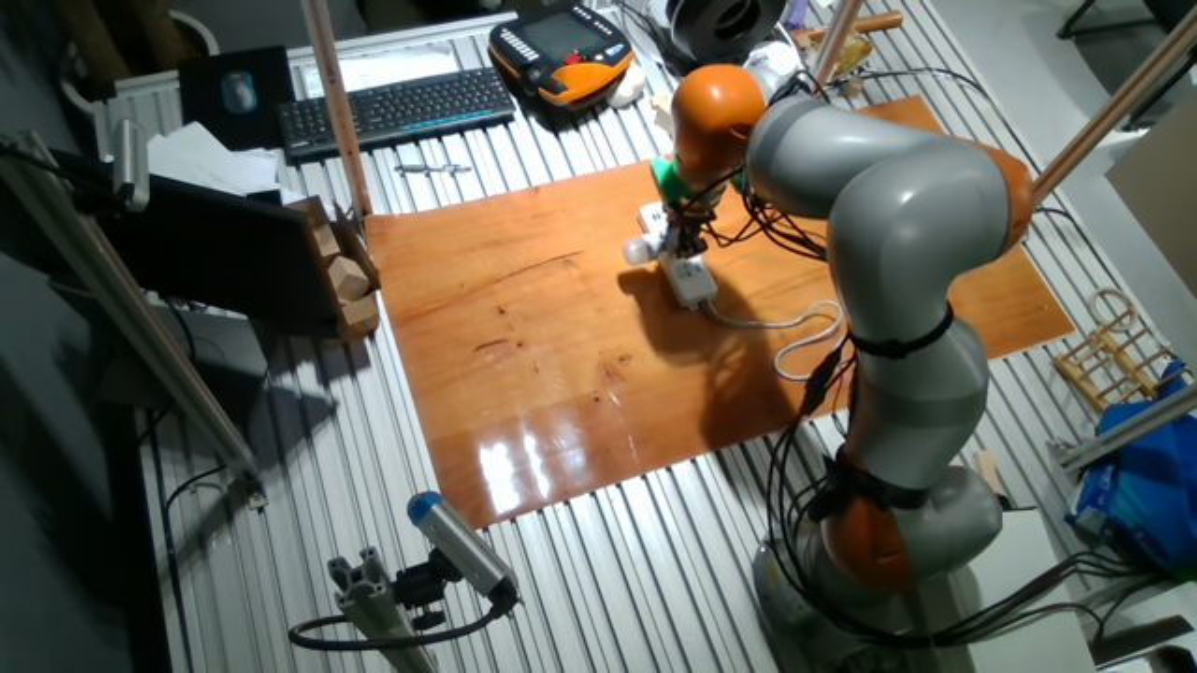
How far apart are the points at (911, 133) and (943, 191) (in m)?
0.147
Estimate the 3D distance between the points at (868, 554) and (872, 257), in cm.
35.5
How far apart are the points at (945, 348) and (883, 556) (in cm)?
25.3
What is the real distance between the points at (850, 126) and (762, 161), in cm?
10.8
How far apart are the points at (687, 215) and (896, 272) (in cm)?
58.3
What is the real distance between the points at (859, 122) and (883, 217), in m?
0.197
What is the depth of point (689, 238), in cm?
143.7
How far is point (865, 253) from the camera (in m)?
0.810
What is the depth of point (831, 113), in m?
0.962
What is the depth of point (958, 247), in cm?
80.6
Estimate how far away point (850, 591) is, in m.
0.983
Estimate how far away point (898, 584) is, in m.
0.963
